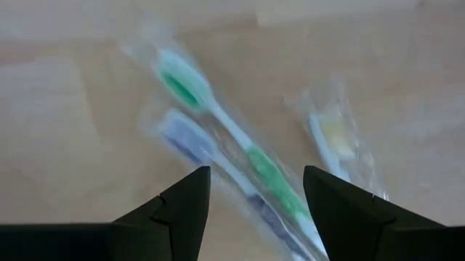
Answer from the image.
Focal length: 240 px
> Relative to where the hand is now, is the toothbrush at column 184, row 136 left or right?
left
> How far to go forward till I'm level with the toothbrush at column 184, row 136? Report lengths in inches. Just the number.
1.0
